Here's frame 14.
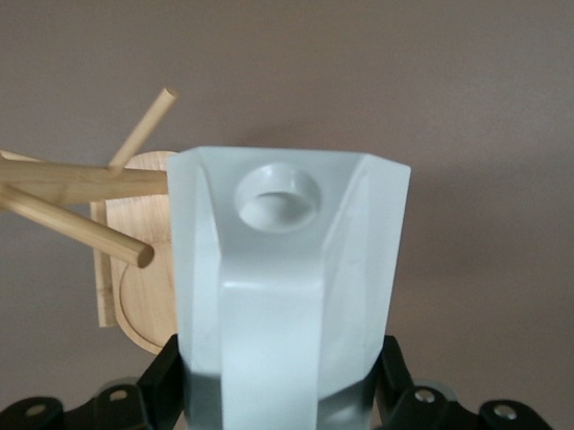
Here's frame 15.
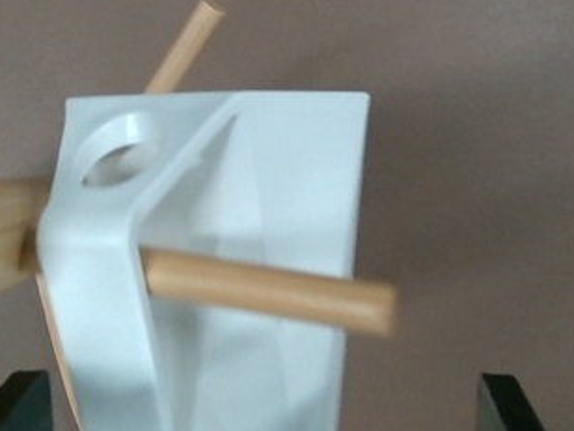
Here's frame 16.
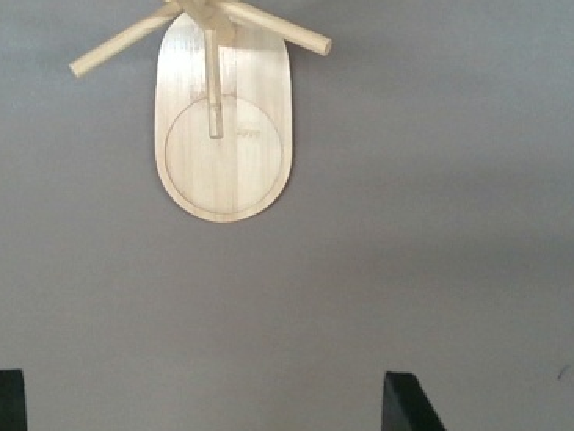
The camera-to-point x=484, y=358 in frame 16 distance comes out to 26.1 inches.
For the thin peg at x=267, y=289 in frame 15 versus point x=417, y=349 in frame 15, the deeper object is point x=417, y=349 in frame 15.
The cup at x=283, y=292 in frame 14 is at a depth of 3.7 inches.
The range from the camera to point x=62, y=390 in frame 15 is 16.3 inches.
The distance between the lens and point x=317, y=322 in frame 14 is 3.8 inches.
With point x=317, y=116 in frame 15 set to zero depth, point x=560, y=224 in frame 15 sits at 9.9 inches.
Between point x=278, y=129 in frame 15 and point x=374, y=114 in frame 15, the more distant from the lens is point x=374, y=114 in frame 15.
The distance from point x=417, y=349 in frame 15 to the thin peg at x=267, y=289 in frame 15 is 12.1 inches.
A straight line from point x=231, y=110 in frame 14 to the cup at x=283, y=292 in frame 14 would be 14.1 inches long.
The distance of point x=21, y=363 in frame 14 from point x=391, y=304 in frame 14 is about 16.0 inches.
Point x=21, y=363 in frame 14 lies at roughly 17.6 inches from the camera.
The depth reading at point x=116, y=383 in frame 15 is 6.1 inches.
